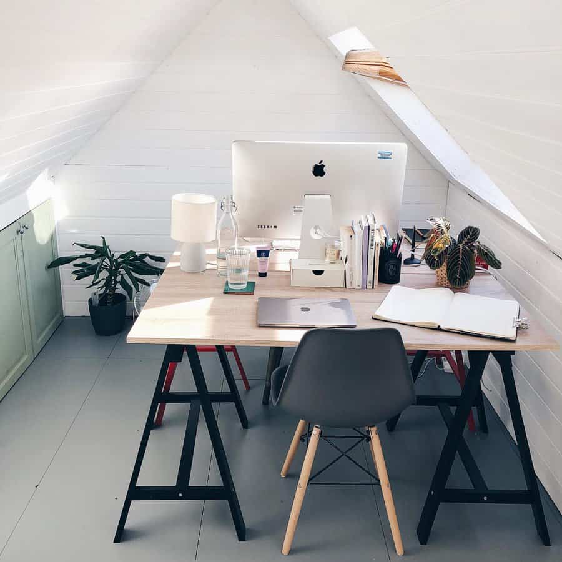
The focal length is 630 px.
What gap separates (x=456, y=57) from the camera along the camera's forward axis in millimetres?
1426

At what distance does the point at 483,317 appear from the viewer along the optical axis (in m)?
2.33

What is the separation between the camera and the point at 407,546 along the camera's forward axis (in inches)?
95.8

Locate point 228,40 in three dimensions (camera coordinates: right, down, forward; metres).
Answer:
(-0.32, -1.49, 3.92)

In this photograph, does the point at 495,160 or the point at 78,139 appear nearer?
the point at 495,160

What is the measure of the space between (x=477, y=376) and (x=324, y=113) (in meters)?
2.29

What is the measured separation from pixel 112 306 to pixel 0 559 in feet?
6.48

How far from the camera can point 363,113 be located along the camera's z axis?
4.08m

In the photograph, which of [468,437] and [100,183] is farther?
[100,183]

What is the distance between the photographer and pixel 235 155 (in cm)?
277

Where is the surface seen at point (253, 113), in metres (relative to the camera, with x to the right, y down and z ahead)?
(-0.18, -1.07, 4.06)

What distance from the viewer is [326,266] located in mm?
2670

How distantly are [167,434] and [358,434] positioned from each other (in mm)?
943

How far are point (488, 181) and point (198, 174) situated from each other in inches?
73.3

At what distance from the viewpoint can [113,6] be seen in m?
1.65

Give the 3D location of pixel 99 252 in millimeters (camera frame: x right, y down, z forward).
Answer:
(-1155, -181, 4031)

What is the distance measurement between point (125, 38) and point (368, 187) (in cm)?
118

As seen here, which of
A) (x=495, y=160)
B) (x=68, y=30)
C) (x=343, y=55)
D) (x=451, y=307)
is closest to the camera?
(x=68, y=30)

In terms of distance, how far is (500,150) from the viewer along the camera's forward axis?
71.7 inches

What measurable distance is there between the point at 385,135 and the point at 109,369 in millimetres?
2269

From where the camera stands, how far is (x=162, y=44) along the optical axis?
3260 mm

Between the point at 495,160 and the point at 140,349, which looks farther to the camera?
the point at 140,349

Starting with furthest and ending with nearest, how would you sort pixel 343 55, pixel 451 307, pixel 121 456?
pixel 343 55, pixel 121 456, pixel 451 307
